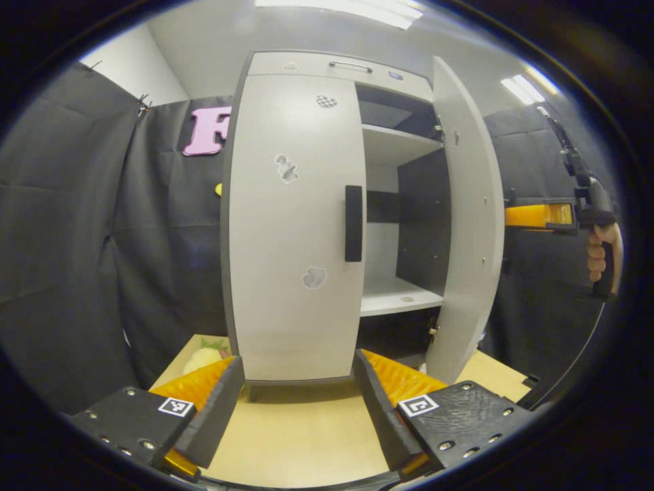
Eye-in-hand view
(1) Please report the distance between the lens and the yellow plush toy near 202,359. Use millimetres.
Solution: About 469 mm from the camera.
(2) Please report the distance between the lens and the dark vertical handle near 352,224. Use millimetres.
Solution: About 391 mm from the camera.
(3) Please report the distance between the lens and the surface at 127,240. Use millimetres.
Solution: About 675 mm from the camera.
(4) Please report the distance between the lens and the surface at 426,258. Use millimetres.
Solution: About 609 mm from the camera.
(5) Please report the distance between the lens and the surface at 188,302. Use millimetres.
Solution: About 843 mm from the camera.
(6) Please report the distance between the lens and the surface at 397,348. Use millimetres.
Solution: About 592 mm from the camera.
